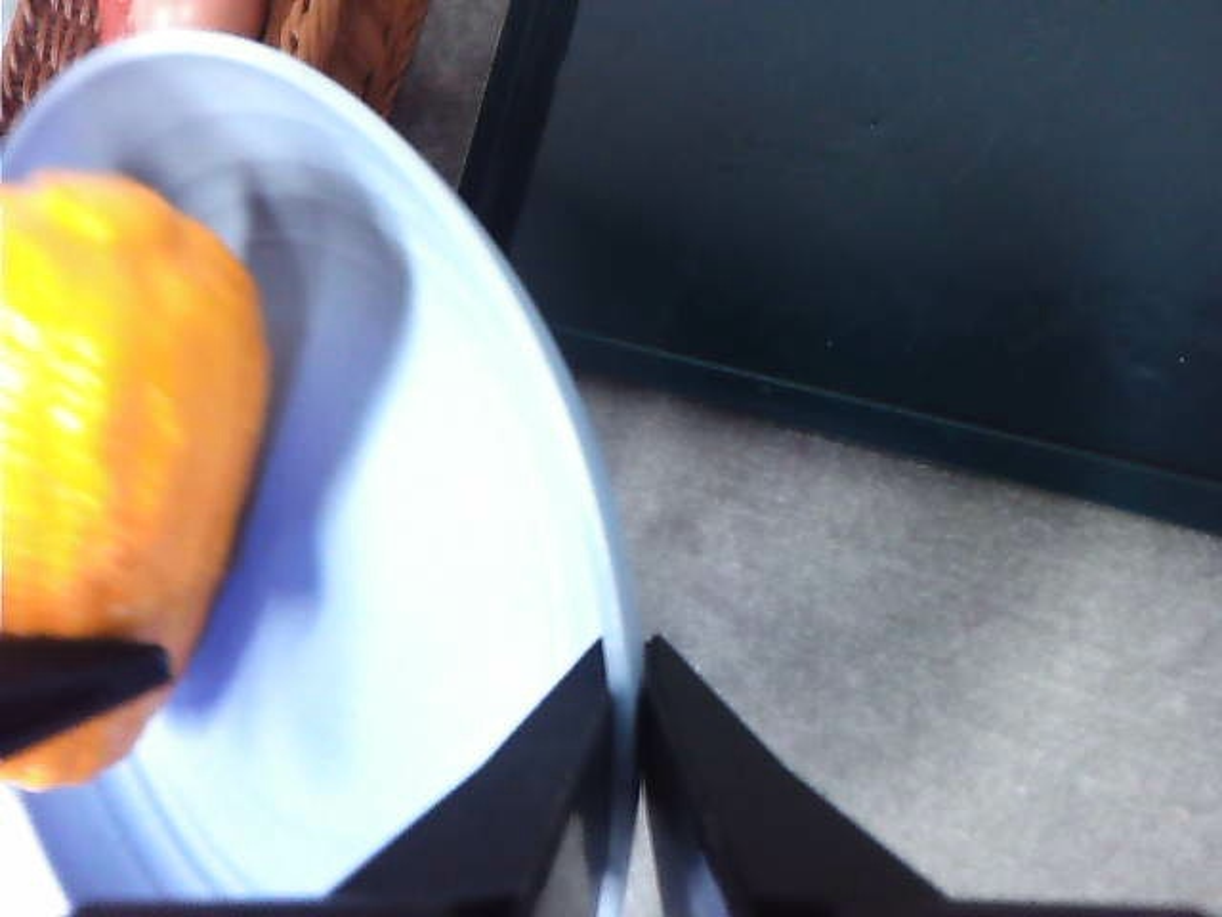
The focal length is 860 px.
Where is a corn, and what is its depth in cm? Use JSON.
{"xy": [105, 440], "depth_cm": 13.1}
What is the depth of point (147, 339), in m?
0.133
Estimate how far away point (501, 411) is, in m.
0.135
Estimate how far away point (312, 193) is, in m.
0.144
